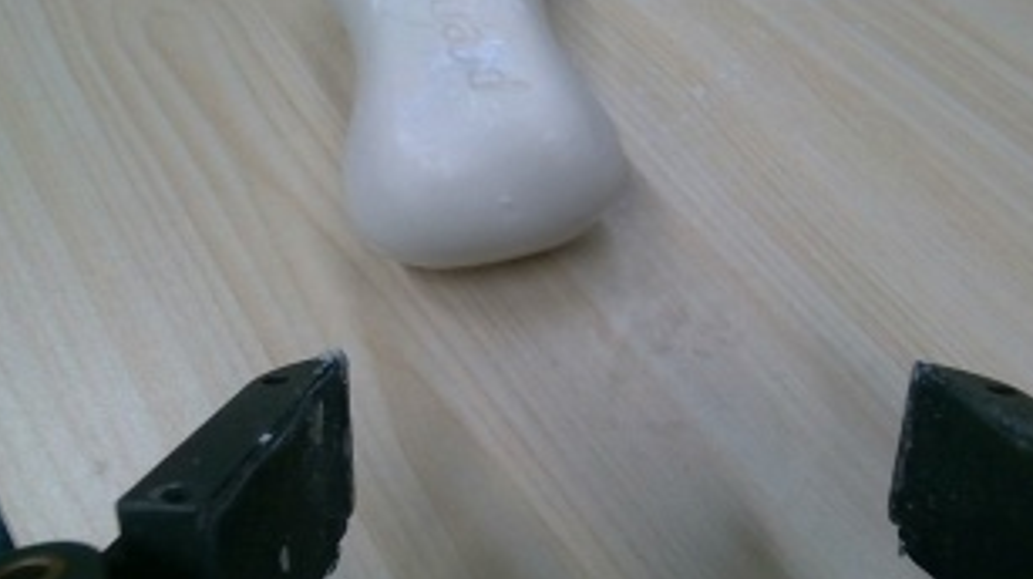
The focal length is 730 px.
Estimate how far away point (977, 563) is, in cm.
7.9
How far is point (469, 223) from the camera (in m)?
0.123
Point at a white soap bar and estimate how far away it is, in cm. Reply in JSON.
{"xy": [486, 163], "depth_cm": 12.1}
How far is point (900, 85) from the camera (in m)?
0.167
